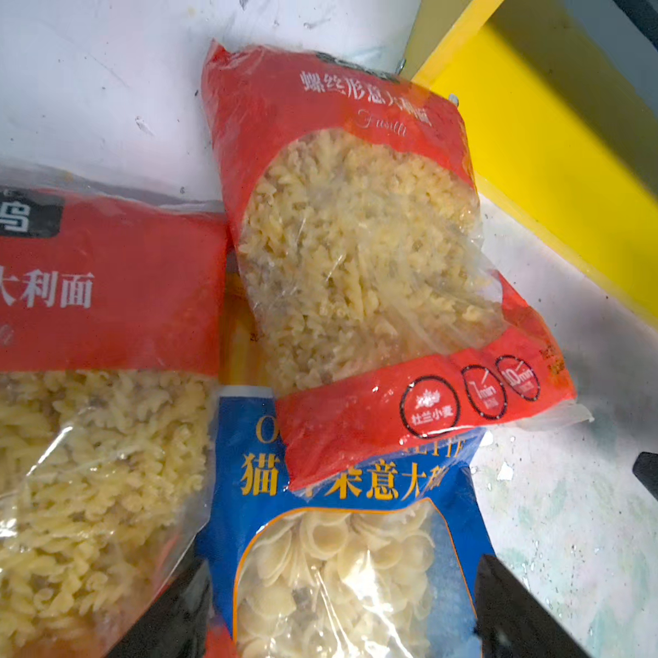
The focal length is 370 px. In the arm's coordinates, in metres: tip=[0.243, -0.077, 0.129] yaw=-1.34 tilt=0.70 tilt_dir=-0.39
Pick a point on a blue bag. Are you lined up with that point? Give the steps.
Blue bag: pixel (345, 572)
Going straight down, the gripper lands at: (262, 499)
Offset right in the picture ≈ 0.036 m
Offset up in the picture ≈ -0.032 m
Picture right, in the arm's axes = (cos(yaw), sin(yaw)) = (cos(-1.34), sin(-1.34)) = (0.229, -0.973)
Picture up, in the arm's axes = (-sin(yaw), cos(yaw)) = (0.973, 0.229)
Move = offset right · picture right + offset up · picture up = 0.036 · (0.229, -0.973) + (-0.032) · (0.973, 0.229) = (-0.023, -0.042) m
Goal = tip + move = (0.243, -0.077) + (-0.023, -0.042) = (0.220, -0.119) m
Distance to move = √((-0.023)² + (-0.042)²) = 0.048 m
Lined up (within 0.02 m)? 0.048 ≥ 0.02, so no
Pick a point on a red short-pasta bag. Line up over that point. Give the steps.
Red short-pasta bag: pixel (410, 352)
Going straight down, the gripper lands at: (262, 499)
Offset right in the picture ≈ 0.046 m
Offset up in the picture ≈ 0.056 m
Picture right, in the arm's axes = (cos(yaw), sin(yaw)) = (cos(-1.34), sin(-1.34)) = (0.229, -0.973)
Picture up, in the arm's axes = (-sin(yaw), cos(yaw)) = (0.973, 0.229)
Move = offset right · picture right + offset up · picture up = 0.046 · (0.229, -0.973) + 0.056 · (0.973, 0.229) = (0.065, -0.032) m
Goal = tip + move = (0.243, -0.077) + (0.065, -0.032) = (0.308, -0.109) m
Distance to move = √(0.065² + (-0.032)²) = 0.072 m
Already lined up (within 0.02 m)? 0.072 ≥ 0.02, so no
